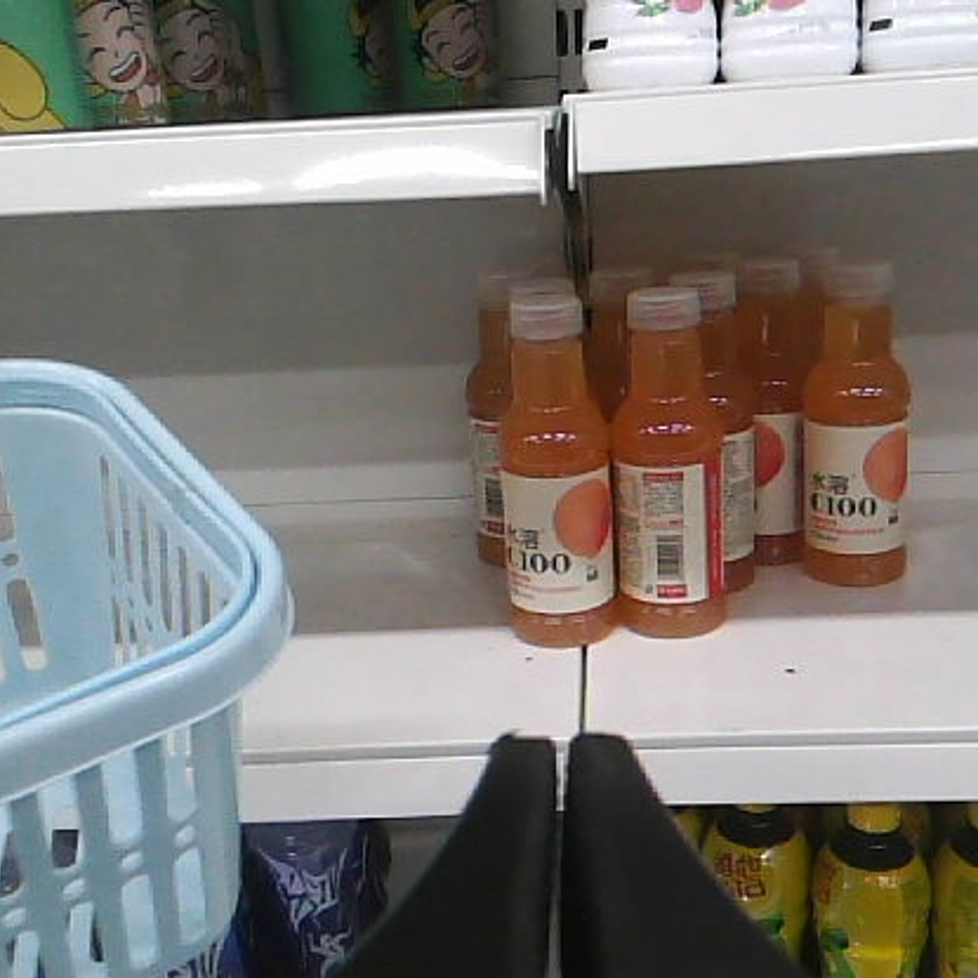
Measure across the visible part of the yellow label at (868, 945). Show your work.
Physical size ≈ 5.9 cm
Endpoints: (819, 941), (923, 950)
Size in pixels = √((923 − 819)² + (950 − 941)²) = 104 px
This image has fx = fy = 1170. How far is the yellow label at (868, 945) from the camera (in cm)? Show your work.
Depth = focal length × physical size ÷ size in pixels = 1170 × 5.9 ÷ 104 = 66.4 cm
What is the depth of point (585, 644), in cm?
67.1
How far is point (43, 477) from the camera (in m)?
0.430
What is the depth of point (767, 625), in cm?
68.1
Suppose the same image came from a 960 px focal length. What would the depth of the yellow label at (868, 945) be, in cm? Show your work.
Depth = focal length × physical size ÷ size in pixels = 960 × 5.9 ÷ 104 = 54.5 cm
